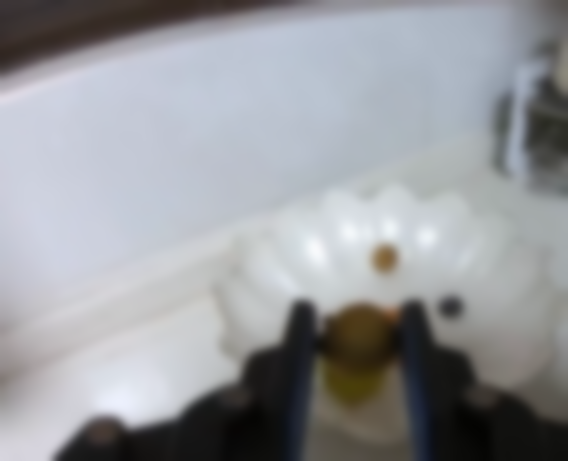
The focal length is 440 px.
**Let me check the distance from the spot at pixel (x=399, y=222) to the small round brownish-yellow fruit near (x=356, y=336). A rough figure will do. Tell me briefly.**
My estimate is 344 mm.

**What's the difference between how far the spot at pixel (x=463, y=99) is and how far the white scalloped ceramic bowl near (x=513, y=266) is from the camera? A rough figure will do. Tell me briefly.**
The gap is 178 mm.

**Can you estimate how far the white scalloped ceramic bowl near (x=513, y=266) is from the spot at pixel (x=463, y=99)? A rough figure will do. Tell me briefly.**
They're about 277 mm apart.

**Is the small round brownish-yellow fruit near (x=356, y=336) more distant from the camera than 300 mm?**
No

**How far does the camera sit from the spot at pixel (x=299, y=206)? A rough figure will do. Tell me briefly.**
Around 486 mm.

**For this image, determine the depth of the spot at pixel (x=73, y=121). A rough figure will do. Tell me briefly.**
Its depth is about 328 mm.

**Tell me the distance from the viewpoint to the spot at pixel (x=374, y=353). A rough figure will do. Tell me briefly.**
Roughly 116 mm from the viewpoint.

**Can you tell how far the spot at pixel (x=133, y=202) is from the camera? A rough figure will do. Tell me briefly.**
Maybe 389 mm.

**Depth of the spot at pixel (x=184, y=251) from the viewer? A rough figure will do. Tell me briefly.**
Roughly 434 mm from the viewpoint.

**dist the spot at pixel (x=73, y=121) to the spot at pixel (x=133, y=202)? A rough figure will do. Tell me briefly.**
About 94 mm apart.

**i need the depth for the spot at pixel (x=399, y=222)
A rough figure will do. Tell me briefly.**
Close to 444 mm.

